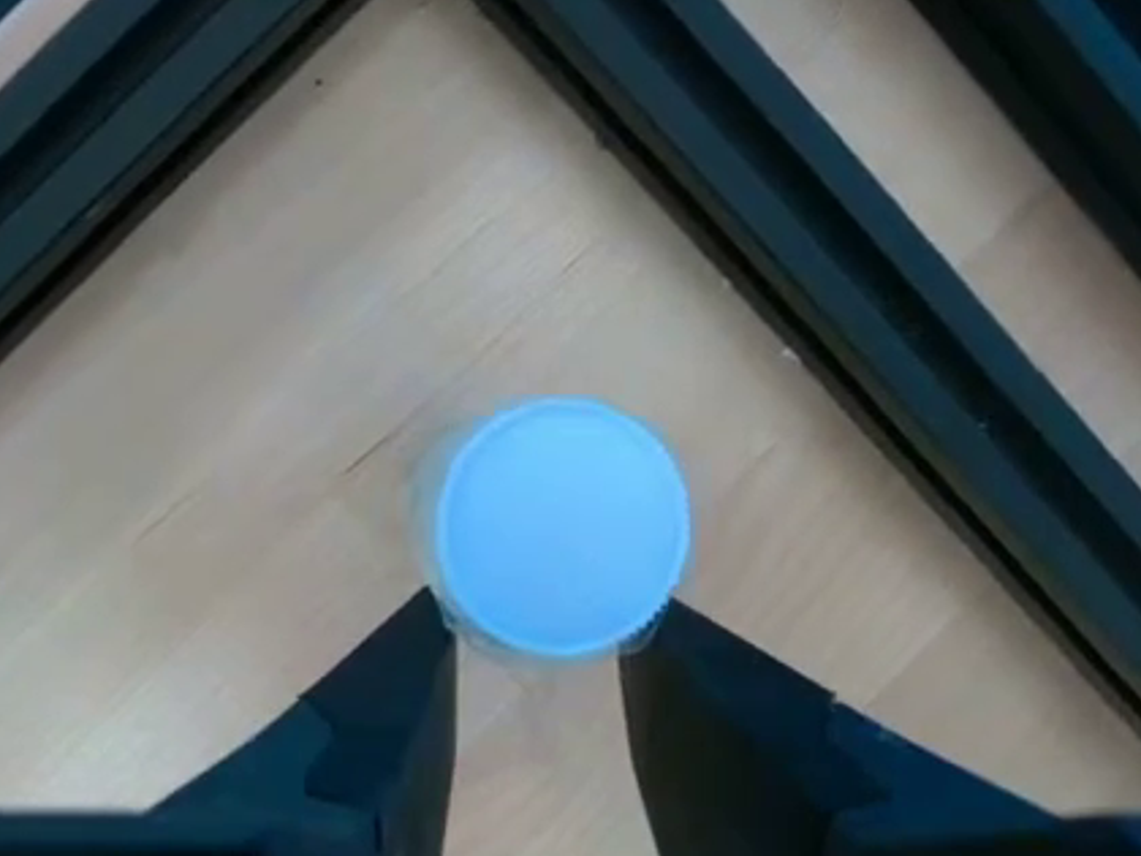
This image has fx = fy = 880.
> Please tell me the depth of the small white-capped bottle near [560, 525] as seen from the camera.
84 mm
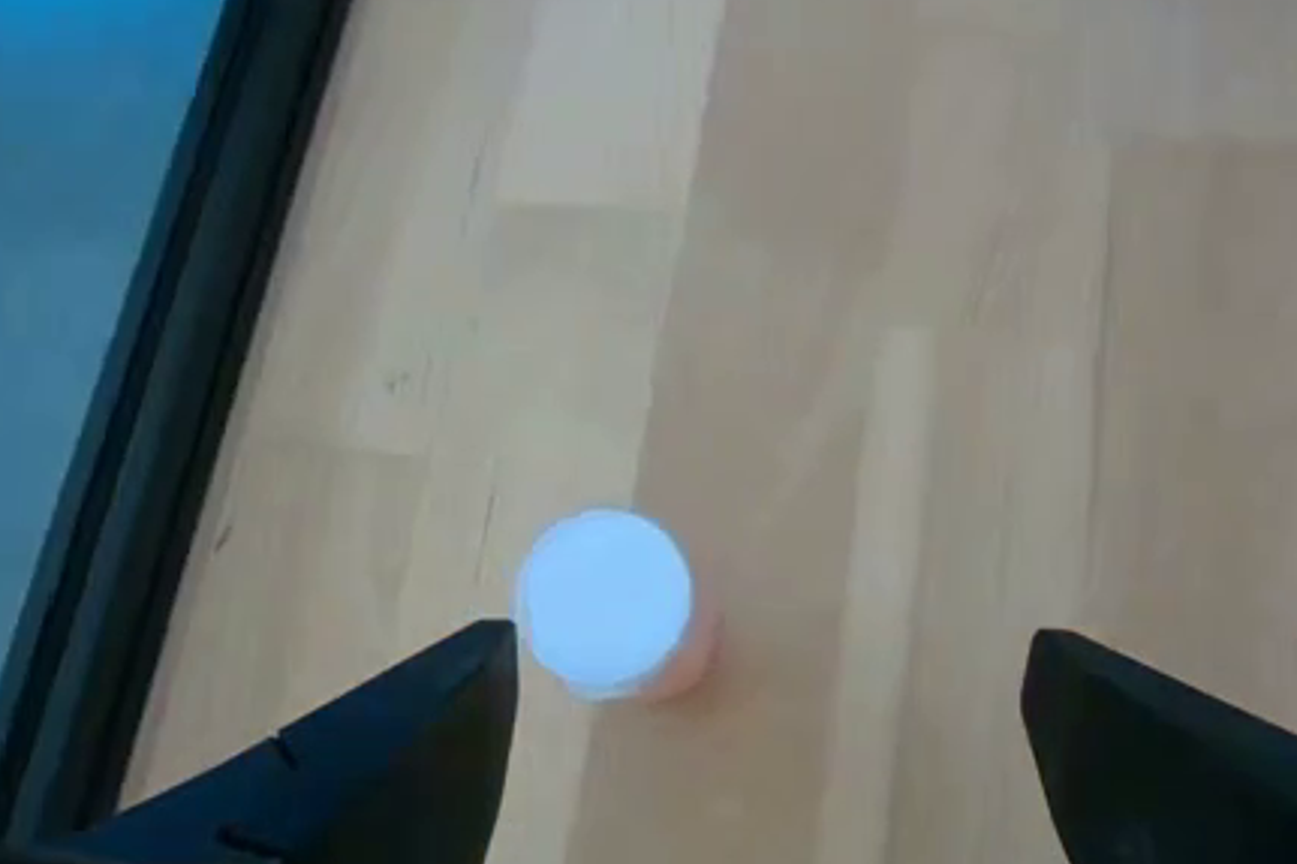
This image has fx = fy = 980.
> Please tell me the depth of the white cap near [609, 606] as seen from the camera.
140 mm
